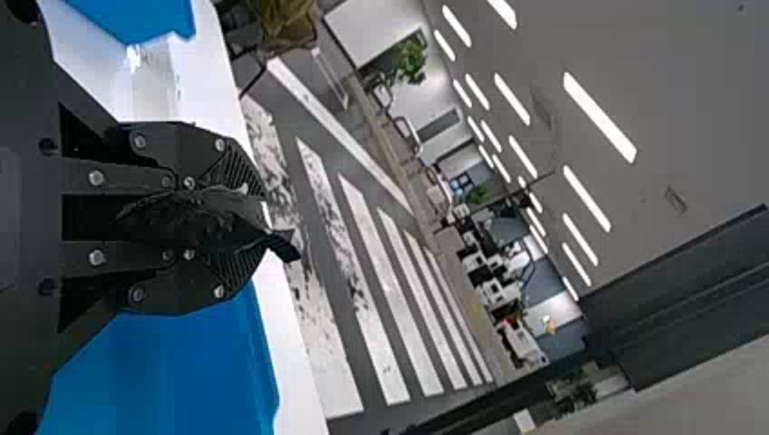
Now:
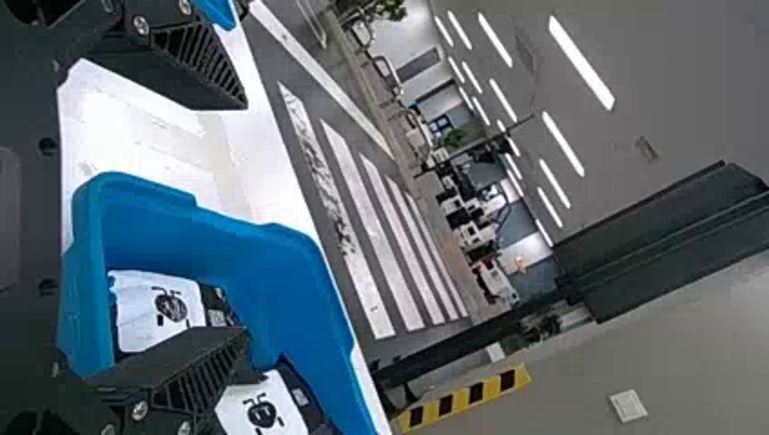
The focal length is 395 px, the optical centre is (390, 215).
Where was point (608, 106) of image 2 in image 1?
[630, 158]
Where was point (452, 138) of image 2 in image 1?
[473, 195]
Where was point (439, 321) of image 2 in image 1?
[461, 386]
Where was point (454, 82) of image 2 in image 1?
[473, 141]
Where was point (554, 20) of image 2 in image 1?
[569, 78]
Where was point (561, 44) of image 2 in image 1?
[577, 100]
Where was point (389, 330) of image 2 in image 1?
[403, 395]
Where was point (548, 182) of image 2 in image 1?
[572, 236]
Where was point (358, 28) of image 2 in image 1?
[379, 91]
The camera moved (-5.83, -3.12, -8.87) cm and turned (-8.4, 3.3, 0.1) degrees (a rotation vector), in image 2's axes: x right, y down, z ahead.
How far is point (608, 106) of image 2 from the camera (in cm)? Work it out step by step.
In image 1: (630, 158)
Lens distortion: small
With the camera's turn undone = (630, 158) rotated by (8.4, -3.3, -0.1) degrees = (607, 100)
Disparity in y = 100 - 106 = -6 px, too small to triangulate
Depth ≈ 416.6 cm
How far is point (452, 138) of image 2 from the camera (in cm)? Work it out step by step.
In image 1: (473, 195)
Lens distortion: small
With the camera's turn undone = (473, 195) rotated by (8.4, -3.3, -0.1) degrees = (451, 136)
Disparity in y = 136 - 138 = -2 px, too small to triangulate
Depth ≈ 796.3 cm
